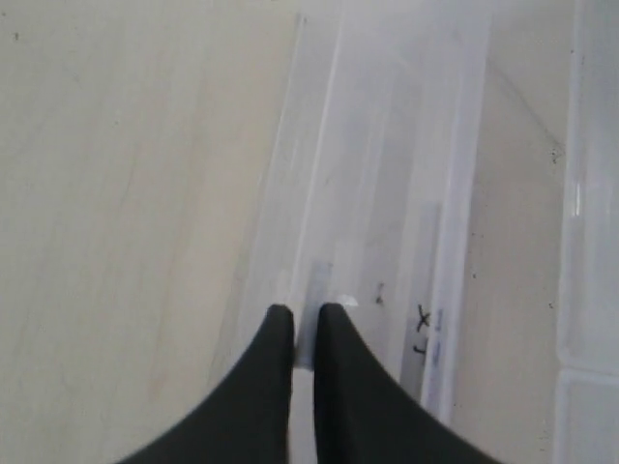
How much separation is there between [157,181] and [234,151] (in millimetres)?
44

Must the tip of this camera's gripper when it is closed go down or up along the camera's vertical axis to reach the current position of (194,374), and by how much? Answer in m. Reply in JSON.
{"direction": "down", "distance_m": 0.041}

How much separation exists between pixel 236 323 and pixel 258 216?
0.06 meters

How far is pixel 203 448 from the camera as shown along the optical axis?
0.06 m

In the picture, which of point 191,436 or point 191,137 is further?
point 191,137

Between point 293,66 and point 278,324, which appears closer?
point 278,324

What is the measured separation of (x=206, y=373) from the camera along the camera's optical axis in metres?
0.22

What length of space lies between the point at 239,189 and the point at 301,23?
0.11 metres

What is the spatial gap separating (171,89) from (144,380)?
12.6cm

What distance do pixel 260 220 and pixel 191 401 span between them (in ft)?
0.30

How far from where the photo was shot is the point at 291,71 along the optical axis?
0.27m

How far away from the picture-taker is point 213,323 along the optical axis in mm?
224

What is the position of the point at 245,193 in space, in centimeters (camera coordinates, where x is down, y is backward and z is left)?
(-0.9, -23.9, 3.2)

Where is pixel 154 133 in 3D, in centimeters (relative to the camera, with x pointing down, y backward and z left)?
(-3.4, -20.8, 6.7)

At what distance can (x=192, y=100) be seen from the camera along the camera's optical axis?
221 mm

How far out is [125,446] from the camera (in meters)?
0.19

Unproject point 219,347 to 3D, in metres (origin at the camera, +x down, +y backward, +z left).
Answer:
(0.064, -0.226, 0.042)

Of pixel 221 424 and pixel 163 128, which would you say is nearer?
pixel 221 424

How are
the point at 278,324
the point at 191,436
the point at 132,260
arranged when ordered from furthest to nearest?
the point at 132,260
the point at 278,324
the point at 191,436

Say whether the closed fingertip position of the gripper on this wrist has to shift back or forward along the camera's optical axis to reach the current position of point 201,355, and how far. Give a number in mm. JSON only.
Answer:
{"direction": "forward", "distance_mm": 99}

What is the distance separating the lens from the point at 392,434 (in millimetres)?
66

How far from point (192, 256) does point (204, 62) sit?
91 millimetres

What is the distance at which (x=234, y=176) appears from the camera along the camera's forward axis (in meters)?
0.23

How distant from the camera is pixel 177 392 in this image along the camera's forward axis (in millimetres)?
209

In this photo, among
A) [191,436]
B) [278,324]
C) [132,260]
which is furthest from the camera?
[132,260]

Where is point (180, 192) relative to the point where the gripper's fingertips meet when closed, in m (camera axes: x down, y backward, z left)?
(-0.041, -0.094, 0.057)

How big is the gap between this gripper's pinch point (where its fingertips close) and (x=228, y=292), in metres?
0.12
